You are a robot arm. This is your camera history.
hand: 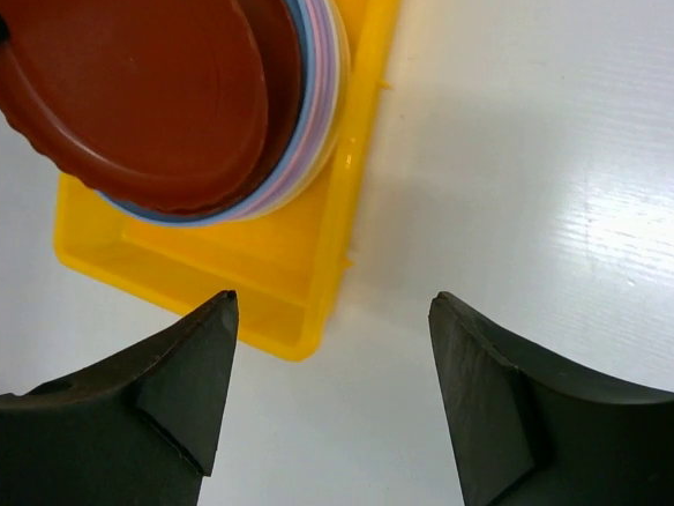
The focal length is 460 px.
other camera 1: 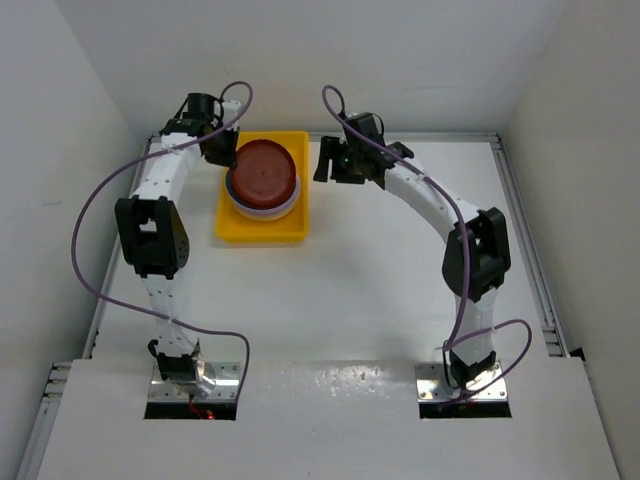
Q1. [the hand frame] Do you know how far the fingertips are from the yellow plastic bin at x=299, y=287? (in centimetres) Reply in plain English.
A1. Distance from the fingertips to the yellow plastic bin at x=299, y=287: 20.7 cm.

